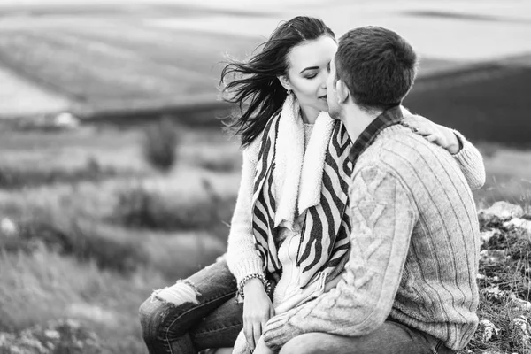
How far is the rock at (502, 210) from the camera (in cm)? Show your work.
Edge pixels: (480, 210), (523, 210)
Real size ≈ 25.6 cm
Size in pixels = 523 − 480 = 43 px
Focal length ≈ 680 px
Distance from the camera = focal length × real size / size in pixels = 680 × 25.6 / 43 = 404.8 cm
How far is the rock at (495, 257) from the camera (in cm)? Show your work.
Edge pixels: (479, 256), (508, 256)
Real size ≈ 15.1 cm
Size in pixels = 508 − 479 = 29 px
Distance from the camera = focal length × real size / size in pixels = 680 × 15.1 / 29 = 354.1 cm
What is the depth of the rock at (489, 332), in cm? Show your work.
Edge pixels: (480, 321), (498, 335)
Real size ≈ 10.5 cm
Size in pixels = √((498 − 480)² + (335 − 321)²) = 23 px
Distance from the camera = focal length × real size / size in pixels = 680 × 10.5 / 23 = 310.4 cm
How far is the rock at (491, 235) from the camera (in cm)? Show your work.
Edge pixels: (480, 240), (501, 231)
Real size ≈ 12.3 cm
Size in pixels = √((501 − 480)² + (240 − 231)²) = 23 px
Distance from the camera = focal length × real size / size in pixels = 680 × 12.3 / 23 = 363.7 cm
